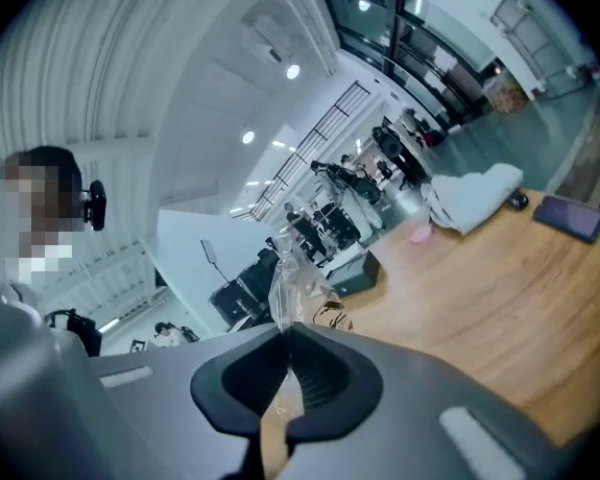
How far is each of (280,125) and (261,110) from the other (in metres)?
1.167

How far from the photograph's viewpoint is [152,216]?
1646 mm

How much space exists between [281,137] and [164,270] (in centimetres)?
659.3

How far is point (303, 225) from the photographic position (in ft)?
12.060

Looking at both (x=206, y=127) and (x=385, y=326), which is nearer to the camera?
(x=385, y=326)

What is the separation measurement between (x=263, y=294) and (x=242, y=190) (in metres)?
5.621

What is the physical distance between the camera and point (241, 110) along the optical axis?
4382 mm

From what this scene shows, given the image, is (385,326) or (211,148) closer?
(385,326)

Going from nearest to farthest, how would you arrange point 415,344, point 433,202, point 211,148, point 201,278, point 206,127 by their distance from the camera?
point 415,344 → point 433,202 → point 201,278 → point 206,127 → point 211,148

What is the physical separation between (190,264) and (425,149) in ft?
23.257

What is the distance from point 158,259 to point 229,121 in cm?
508.6

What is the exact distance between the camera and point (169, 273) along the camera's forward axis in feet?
6.276

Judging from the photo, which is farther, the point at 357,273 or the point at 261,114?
the point at 261,114

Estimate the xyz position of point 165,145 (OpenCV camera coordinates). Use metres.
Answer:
(-1.297, -0.949, 1.119)

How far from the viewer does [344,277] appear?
625mm

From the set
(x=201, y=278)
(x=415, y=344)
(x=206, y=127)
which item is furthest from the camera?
(x=206, y=127)

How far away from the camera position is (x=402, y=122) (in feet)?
13.420

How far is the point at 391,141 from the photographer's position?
231.1 centimetres

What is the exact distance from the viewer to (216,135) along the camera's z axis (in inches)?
178.78

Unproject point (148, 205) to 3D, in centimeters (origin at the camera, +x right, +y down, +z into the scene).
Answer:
(-186.3, -46.1, 146.4)

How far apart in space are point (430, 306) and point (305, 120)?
24.191 ft

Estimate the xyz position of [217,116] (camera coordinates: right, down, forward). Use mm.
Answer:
(-2597, -4054, 4016)

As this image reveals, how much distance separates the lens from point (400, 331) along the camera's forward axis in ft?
0.990
